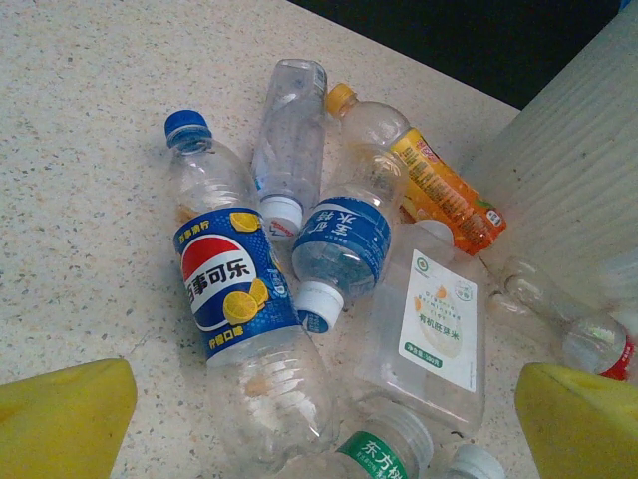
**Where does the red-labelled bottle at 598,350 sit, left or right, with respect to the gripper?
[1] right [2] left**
[1]

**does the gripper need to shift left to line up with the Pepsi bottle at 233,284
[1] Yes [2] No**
[1]

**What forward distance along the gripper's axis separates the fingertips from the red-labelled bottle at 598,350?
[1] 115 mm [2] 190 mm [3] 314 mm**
[2]

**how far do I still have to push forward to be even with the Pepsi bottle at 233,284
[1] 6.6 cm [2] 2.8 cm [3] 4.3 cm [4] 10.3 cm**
[4]

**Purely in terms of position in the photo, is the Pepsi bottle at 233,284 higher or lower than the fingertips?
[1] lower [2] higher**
[2]

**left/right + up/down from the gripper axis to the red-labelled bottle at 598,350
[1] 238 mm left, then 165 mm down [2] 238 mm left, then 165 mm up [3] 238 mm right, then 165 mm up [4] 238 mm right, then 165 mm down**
[4]

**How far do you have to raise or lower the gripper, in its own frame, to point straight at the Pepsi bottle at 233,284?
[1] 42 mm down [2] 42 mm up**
[1]

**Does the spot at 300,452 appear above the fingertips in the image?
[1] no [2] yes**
[1]

